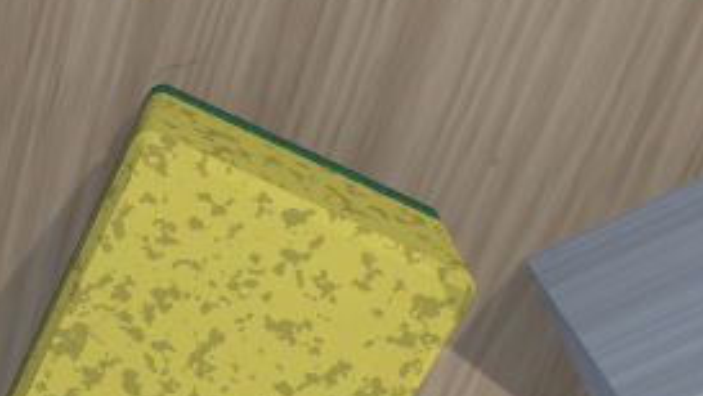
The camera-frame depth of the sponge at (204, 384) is 17.1 centimeters.
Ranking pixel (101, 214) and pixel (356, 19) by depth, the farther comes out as pixel (356, 19).
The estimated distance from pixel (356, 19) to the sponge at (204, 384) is 7.1 centimeters.
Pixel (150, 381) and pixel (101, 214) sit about 3.0 centimeters from each other.
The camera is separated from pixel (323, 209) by 16.5 centimeters.
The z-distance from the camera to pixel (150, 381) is 17.0 centimeters.
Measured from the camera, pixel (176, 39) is 18.6 centimeters away.
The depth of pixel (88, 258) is 16.2 centimeters.
